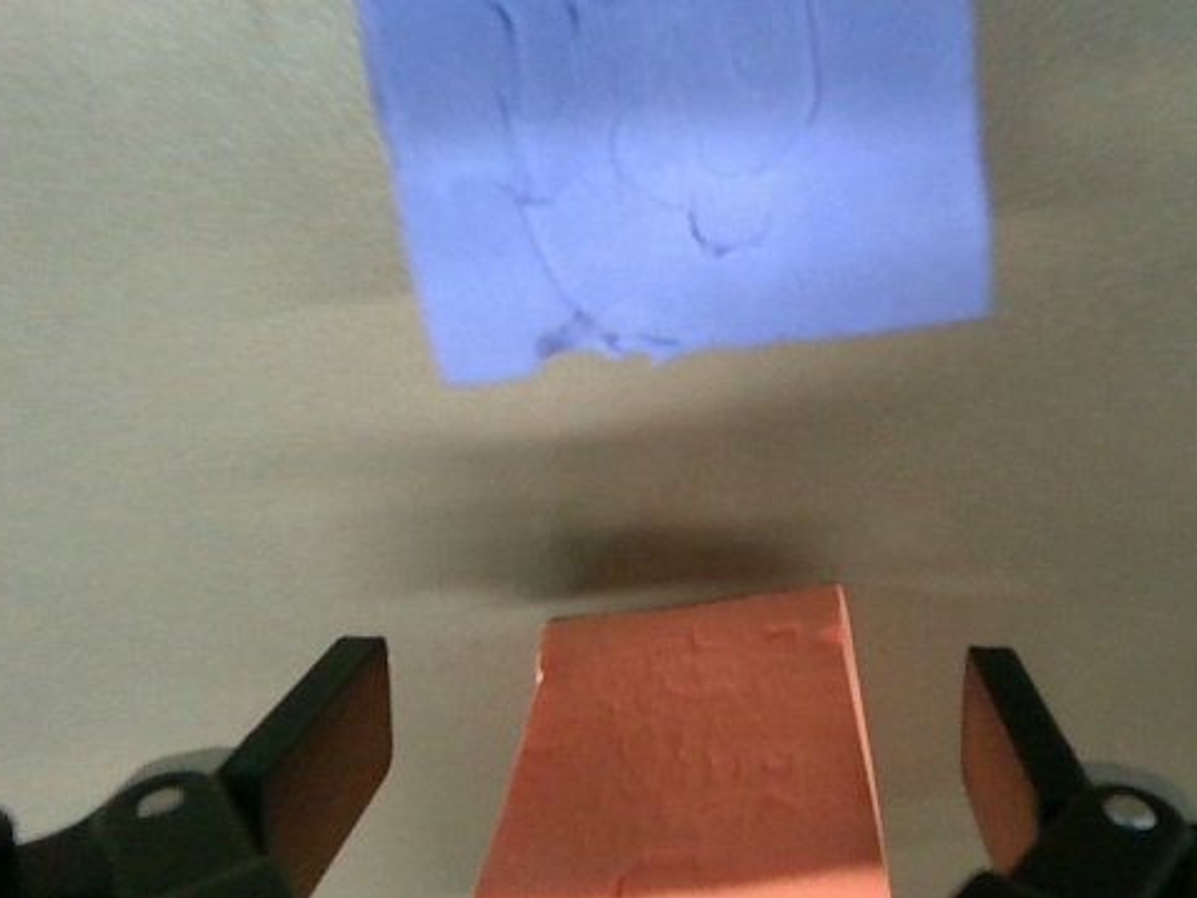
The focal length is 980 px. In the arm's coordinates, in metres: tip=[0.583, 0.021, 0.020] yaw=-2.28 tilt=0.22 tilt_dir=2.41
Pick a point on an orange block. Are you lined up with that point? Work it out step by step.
Orange block: pixel (695, 750)
Where the gripper would land: (678, 701)
Offset right in the image ≈ 0.003 m
Offset up in the image ≈ -0.002 m
Image right, in the arm's axes = (cos(yaw), sin(yaw)) = (cos(-2.28), sin(-2.28)) = (-0.651, -0.759)
Image up, in the arm's axes = (-sin(yaw), cos(yaw)) = (0.759, -0.651)
Move = offset right · image right + offset up · image up = 0.003 · (-0.651, -0.759) + (-0.002) · (0.759, -0.651) = (-0.003, -0.001) m
Target = tip + move = (0.583, 0.021) + (-0.003, -0.001) = (0.580, 0.020) m
Length of the move = √((-0.003)² + (-0.001)²) = 0.003 m
Lined up (within 0.02 m)? 0.003 < 0.02, so yes
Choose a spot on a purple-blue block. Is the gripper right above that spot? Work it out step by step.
Purple-blue block: pixel (672, 69)
Where the gripper would land: (678, 701)
Offset right in the image ≈ 0.005 m
Offset up in the image ≈ 0.105 m
Image right, in the arm's axes = (cos(yaw), sin(yaw)) = (cos(-2.28), sin(-2.28)) = (-0.651, -0.759)
Image up, in the arm's axes = (-sin(yaw), cos(yaw)) = (0.759, -0.651)
Move = offset right · image right + offset up · image up = 0.005 · (-0.651, -0.759) + 0.105 · (0.759, -0.651) = (0.076, -0.072) m
Target = tip + move = (0.583, 0.021) + (0.076, -0.072) = (0.659, -0.051) m
Length of the move = √(0.076² + (-0.072)²) = 0.105 m
Lined up (within 0.02 m)? 0.105 ≥ 0.02, so no
